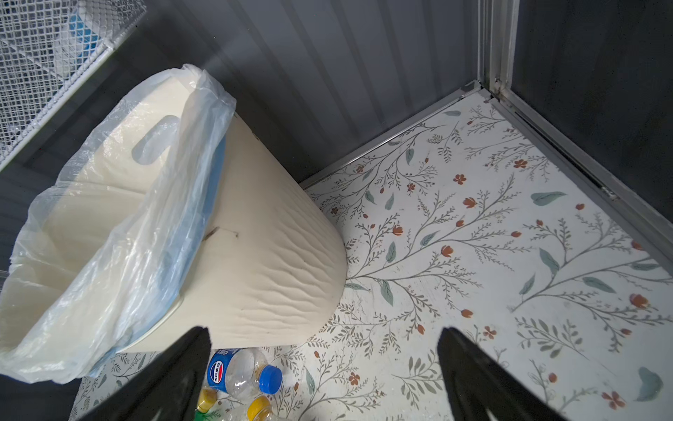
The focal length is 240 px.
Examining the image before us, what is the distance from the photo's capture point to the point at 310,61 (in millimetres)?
367

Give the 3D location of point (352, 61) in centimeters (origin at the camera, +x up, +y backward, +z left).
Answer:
(21.7, -37.9, -4.4)

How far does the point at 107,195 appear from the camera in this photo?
1.008 ft

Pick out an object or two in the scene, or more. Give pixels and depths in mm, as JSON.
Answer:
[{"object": "cream bin", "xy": [262, 261], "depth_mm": 217}]

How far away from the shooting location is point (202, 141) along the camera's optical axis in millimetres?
157

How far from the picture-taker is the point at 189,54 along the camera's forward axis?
33.1 centimetres

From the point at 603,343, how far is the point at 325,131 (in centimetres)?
44.4

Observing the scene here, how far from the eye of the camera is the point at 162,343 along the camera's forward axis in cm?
19.4

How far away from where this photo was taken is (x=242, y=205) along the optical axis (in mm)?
191

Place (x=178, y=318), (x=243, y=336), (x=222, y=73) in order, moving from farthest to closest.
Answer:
(x=222, y=73) > (x=243, y=336) > (x=178, y=318)

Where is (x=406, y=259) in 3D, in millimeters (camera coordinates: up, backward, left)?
(-73, -345, -120)

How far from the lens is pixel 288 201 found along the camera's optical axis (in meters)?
0.256

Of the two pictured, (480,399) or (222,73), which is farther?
(222,73)

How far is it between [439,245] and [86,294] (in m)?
0.354

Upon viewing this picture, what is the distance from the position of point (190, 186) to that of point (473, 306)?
32.0 centimetres

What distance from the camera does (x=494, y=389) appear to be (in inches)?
2.65

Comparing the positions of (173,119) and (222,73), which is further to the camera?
(222,73)

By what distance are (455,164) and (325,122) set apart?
0.239 meters
